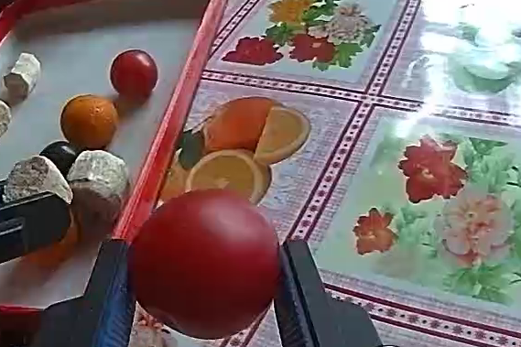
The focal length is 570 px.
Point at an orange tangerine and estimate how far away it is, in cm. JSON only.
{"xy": [86, 122], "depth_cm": 32.6}
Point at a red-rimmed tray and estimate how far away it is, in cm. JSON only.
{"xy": [168, 11], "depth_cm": 44.4}
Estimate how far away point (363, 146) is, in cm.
28.1
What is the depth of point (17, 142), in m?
0.37
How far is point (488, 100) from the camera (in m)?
0.28
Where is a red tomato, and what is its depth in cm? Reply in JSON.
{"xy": [203, 258], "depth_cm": 10.4}
